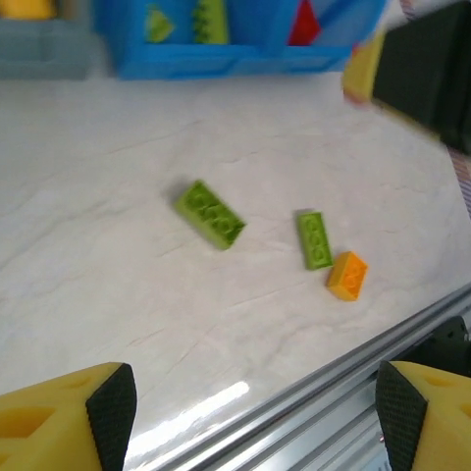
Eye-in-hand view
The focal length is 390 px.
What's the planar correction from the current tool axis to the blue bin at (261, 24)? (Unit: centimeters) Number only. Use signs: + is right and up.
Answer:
0.9, 9.5
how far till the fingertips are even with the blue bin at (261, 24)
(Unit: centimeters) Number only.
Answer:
35.3
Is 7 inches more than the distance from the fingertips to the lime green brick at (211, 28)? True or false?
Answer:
false
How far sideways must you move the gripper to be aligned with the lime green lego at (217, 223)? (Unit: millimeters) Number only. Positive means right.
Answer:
-32
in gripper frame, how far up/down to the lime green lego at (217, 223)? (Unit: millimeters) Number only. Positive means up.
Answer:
-72
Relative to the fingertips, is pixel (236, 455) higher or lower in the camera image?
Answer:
lower
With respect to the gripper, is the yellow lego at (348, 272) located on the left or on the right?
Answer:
right
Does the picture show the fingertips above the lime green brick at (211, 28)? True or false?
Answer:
false
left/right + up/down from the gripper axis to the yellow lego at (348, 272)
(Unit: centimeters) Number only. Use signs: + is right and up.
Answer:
10.8, -15.4
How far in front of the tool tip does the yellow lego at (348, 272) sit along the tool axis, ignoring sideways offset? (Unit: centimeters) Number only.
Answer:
30.4
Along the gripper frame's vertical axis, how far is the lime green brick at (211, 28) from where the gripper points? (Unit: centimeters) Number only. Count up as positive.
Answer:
9.1
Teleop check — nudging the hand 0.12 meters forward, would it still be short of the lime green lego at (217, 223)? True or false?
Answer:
true
